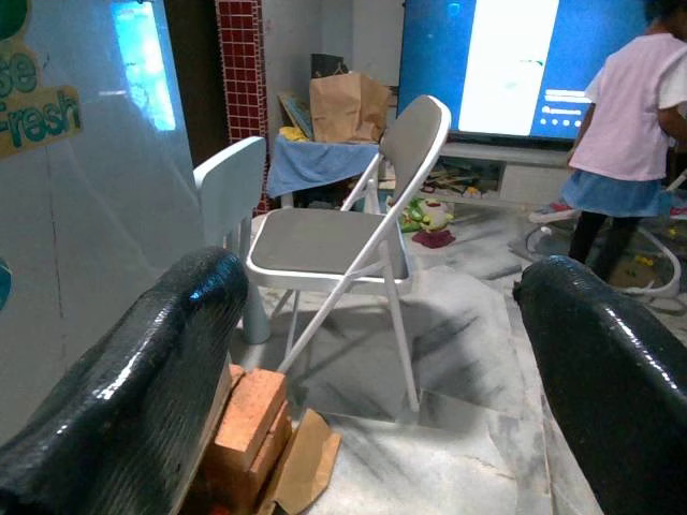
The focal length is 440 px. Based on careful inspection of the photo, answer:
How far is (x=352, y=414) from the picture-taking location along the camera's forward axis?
1.091 m

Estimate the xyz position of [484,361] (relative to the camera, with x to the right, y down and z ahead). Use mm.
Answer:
(413, 318, 1273)

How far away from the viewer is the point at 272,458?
90.6 cm

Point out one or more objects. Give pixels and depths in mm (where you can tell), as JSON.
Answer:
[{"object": "white plastic chair", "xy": [231, 182], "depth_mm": 962}, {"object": "lit screen", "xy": [483, 63]}, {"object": "folding chair", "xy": [344, 237]}]

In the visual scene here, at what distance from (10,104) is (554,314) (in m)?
0.438

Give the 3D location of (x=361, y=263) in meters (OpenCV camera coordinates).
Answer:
(0.035, 0.022, 0.892)

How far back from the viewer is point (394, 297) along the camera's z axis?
0.937 meters

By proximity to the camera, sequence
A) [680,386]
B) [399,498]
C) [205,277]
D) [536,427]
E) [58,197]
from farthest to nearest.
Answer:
[536,427]
[399,498]
[58,197]
[205,277]
[680,386]

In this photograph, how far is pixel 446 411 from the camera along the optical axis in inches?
43.65

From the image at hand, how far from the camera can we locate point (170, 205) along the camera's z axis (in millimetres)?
633

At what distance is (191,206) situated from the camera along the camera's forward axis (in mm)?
705

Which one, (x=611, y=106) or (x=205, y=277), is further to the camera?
(x=611, y=106)

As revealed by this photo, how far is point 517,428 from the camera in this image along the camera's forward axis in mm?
1070

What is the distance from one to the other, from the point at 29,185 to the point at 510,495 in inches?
39.92

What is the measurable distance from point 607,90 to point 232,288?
160.7cm

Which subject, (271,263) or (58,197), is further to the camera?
(271,263)

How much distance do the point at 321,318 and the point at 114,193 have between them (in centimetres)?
54.6

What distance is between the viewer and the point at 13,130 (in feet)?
1.186
